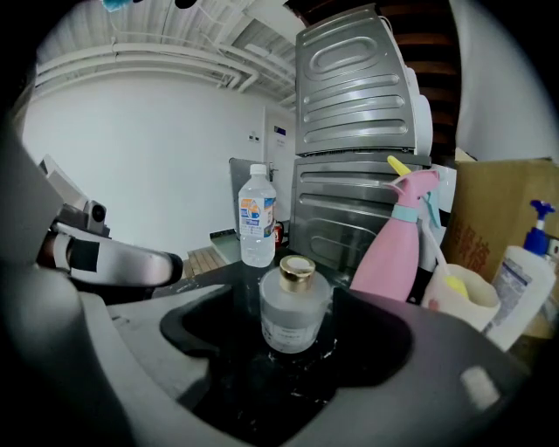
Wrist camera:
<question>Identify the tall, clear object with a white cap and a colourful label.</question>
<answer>A plastic water bottle</answer>
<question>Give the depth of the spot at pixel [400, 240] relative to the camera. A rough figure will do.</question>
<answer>124 mm</answer>
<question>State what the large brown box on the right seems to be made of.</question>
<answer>It seems to be made of cardboard.</answer>
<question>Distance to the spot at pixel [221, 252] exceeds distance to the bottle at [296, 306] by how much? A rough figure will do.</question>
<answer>1397 mm</answer>
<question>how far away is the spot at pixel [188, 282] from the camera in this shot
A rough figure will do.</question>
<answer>201 mm</answer>
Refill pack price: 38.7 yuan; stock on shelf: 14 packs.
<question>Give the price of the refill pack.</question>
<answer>38.7 yuan</answer>
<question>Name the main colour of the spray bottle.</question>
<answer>Pink</answer>
